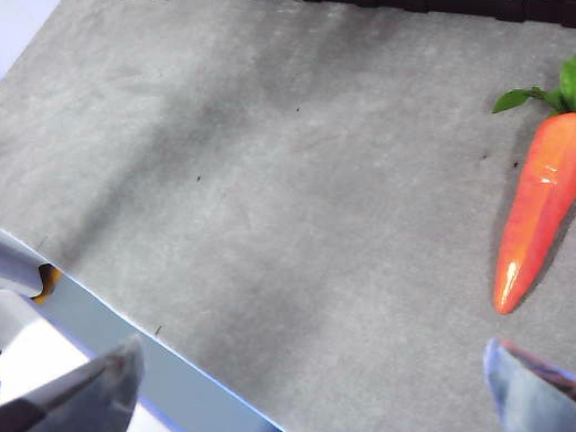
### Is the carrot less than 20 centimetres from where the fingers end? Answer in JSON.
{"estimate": false}

